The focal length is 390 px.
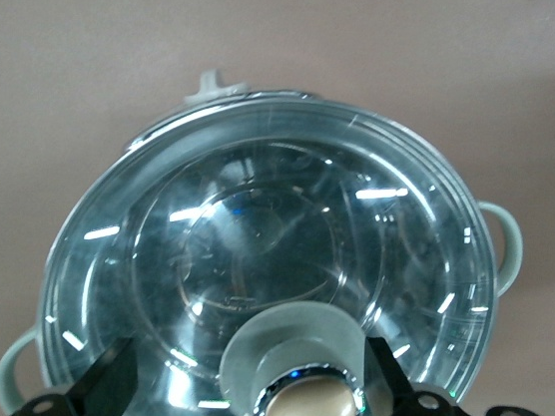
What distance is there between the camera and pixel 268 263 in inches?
8.25

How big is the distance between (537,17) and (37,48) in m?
0.404

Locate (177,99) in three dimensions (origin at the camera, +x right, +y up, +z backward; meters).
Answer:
(-0.079, 0.086, -0.301)

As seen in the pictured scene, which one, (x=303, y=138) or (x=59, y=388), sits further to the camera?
(x=303, y=138)

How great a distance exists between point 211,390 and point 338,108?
157mm

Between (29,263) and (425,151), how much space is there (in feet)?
1.031

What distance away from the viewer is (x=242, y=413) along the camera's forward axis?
167 mm

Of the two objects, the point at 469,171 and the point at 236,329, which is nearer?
the point at 236,329

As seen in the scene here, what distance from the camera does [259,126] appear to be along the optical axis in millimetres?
177

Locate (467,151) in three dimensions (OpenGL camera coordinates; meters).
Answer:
(0.172, 0.052, -0.348)

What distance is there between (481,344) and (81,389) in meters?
0.197

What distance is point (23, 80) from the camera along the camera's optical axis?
0.280 m

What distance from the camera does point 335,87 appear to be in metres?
0.317

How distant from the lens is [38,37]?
0.275 meters

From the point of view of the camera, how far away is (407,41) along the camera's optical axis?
12.43 inches

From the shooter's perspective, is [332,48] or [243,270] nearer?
[243,270]

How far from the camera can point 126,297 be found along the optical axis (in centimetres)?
20.1

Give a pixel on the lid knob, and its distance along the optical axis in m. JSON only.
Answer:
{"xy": [302, 400], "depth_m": 0.145}
